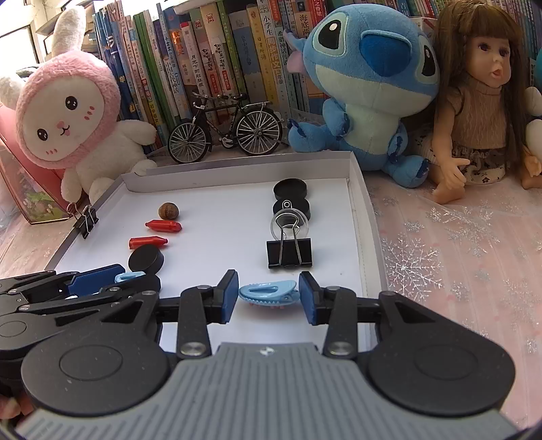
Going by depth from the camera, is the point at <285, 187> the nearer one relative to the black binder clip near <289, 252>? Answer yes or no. no
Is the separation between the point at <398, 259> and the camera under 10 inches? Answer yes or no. yes
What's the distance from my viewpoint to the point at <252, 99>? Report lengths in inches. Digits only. 14.3
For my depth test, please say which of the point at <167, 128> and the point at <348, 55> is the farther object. point at <167, 128>
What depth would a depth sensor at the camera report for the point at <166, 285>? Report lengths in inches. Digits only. 7.5
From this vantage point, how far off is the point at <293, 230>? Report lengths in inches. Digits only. 7.7
